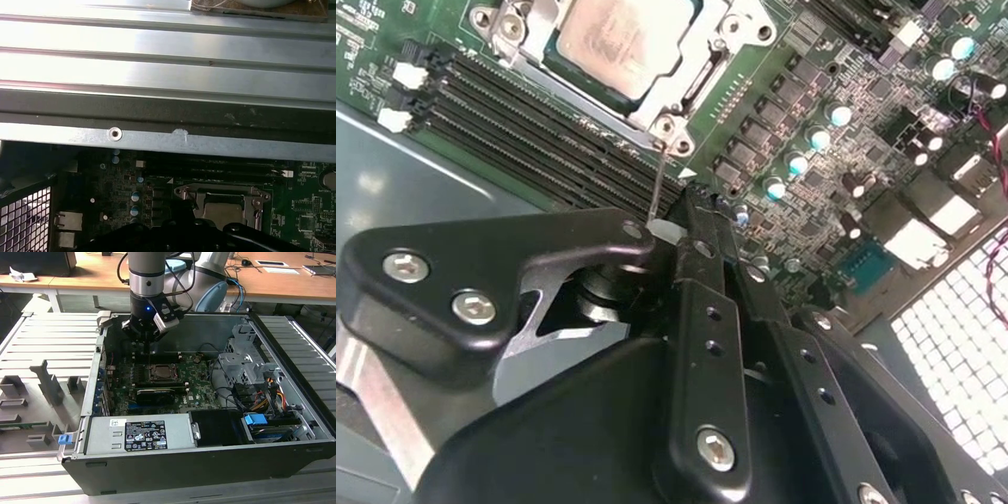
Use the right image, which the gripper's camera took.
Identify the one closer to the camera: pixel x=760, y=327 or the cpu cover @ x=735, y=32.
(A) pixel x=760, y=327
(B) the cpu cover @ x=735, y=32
A
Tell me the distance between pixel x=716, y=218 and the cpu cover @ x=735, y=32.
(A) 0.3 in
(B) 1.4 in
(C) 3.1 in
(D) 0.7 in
C
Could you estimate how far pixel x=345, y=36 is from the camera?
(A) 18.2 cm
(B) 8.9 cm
A
